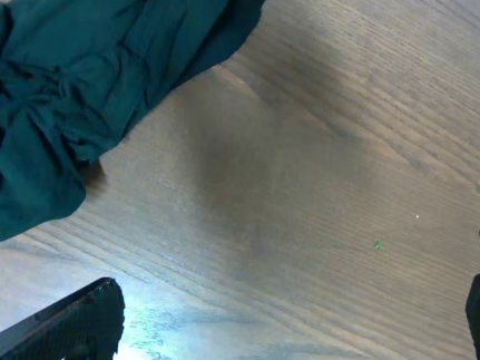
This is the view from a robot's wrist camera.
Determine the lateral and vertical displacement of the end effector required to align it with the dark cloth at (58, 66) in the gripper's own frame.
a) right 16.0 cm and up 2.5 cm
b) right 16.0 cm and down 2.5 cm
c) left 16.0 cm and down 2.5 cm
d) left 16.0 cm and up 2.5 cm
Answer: d
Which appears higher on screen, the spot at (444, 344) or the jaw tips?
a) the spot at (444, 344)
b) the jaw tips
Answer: b
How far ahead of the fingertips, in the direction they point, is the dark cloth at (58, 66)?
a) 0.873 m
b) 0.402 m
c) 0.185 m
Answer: c
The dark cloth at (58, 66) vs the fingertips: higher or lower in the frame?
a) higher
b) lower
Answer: a
